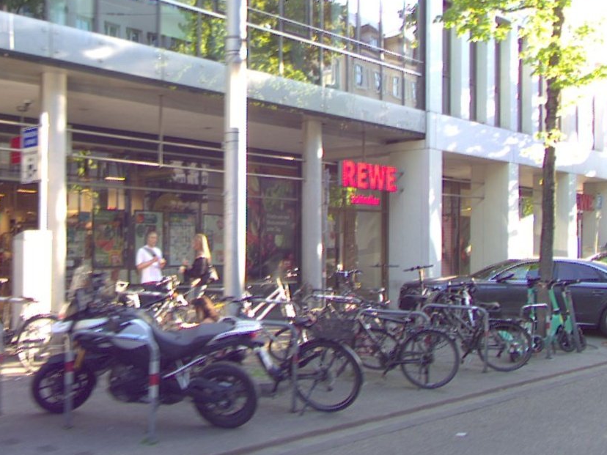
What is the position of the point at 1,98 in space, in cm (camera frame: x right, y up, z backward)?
(-525, 220, -1205)

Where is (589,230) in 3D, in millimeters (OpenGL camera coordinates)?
(9501, -132, -28073)

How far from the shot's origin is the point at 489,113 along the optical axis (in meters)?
20.4

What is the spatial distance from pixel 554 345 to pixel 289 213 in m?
8.76

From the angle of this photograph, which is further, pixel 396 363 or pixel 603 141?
pixel 603 141

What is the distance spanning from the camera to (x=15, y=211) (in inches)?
670

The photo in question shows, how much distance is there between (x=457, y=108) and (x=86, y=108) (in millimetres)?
9589

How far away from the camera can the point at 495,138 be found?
807 inches

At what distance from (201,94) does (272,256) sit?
23.4ft

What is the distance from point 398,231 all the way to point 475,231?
4.06 m

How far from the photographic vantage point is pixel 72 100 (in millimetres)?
12389

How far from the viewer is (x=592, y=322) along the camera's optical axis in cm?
1560

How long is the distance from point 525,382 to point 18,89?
8.51 m

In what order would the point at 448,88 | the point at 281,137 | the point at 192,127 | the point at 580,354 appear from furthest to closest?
the point at 448,88 → the point at 281,137 → the point at 192,127 → the point at 580,354

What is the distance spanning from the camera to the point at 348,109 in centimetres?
1563

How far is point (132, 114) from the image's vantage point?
14.0m

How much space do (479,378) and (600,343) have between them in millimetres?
5219

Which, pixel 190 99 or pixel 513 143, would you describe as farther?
pixel 513 143

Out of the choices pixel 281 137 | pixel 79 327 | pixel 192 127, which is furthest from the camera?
pixel 281 137

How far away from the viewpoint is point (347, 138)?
1820cm

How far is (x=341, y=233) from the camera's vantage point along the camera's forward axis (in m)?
21.6

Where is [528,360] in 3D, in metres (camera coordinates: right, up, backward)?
(2.96, -1.75, -10.84)

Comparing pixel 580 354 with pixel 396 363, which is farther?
pixel 580 354
